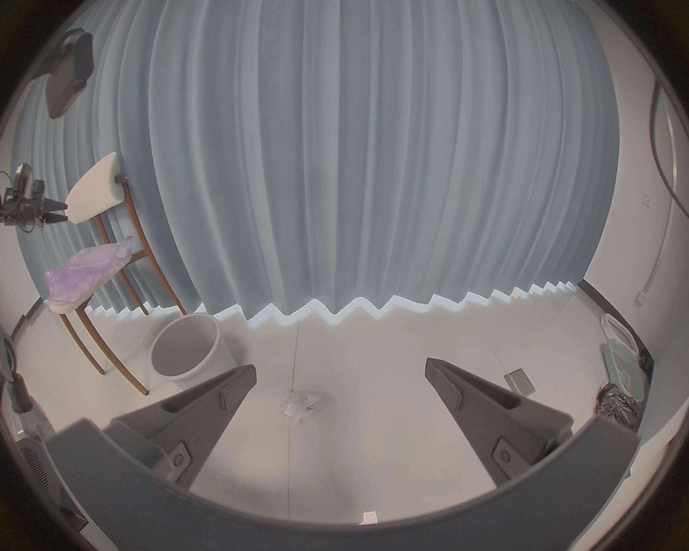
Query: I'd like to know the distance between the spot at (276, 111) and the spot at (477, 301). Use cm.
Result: 114.2
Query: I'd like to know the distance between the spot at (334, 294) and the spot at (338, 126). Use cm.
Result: 54.3
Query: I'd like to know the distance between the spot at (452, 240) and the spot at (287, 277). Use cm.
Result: 63.5
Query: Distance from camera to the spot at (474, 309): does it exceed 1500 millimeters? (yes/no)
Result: No.
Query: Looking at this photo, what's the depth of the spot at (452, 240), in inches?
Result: 25.1
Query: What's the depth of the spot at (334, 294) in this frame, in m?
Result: 0.698
